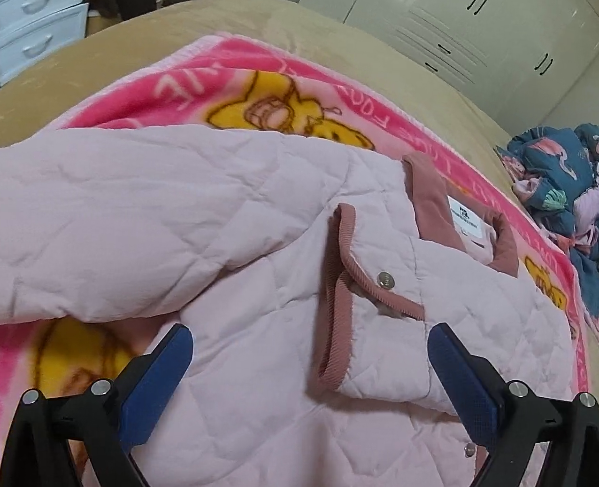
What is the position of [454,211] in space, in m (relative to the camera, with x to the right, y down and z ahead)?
(0.216, -0.045, 0.362)

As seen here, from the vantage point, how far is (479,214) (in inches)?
15.35

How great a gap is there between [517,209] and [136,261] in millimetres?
757

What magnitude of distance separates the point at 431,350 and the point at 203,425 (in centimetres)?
12.0

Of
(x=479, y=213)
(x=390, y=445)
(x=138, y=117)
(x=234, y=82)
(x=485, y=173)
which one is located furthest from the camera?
(x=485, y=173)

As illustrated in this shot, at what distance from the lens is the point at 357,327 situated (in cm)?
17.4

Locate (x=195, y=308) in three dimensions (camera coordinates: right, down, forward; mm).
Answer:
(-62, 38, 161)

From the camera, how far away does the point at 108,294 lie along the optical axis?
123 millimetres

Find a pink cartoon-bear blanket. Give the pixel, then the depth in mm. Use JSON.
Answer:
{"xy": [225, 85], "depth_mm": 318}

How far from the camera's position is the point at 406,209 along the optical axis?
29.7cm

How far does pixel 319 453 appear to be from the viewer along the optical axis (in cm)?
14.3

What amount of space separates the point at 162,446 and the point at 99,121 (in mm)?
289

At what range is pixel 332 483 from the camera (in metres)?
0.132

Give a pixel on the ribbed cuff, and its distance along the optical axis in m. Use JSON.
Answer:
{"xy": [342, 287], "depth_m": 0.190}

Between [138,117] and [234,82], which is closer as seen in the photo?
[138,117]

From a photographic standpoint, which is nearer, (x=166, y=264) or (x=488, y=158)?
(x=166, y=264)

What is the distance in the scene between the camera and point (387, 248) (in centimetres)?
22.3

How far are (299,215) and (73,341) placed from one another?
7.56 inches

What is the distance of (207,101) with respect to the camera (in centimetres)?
31.1

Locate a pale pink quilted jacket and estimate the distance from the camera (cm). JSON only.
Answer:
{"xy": [262, 240], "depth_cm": 19.3}

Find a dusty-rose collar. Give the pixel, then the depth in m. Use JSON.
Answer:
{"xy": [431, 203], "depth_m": 0.306}
